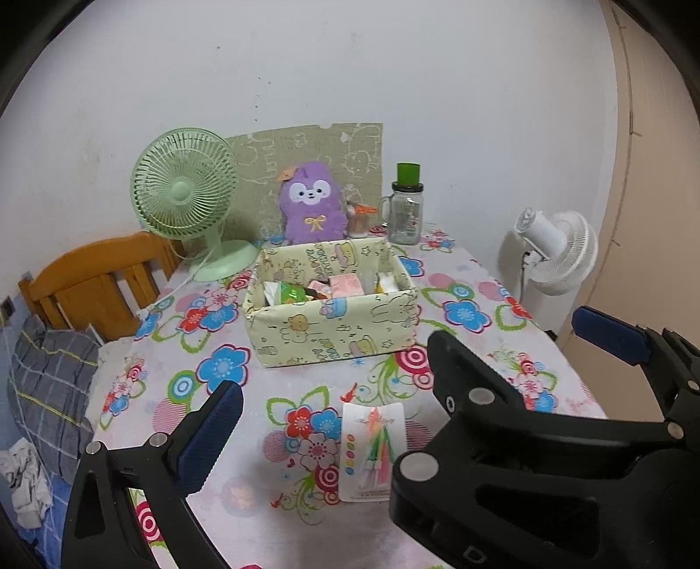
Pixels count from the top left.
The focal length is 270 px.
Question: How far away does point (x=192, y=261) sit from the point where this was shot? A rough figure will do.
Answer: ~604 mm

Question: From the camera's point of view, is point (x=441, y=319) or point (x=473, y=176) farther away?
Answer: point (x=473, y=176)

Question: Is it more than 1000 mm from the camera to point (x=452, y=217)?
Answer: no

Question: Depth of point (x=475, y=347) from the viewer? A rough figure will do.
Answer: ~352 mm

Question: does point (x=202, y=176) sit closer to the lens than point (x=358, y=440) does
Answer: no

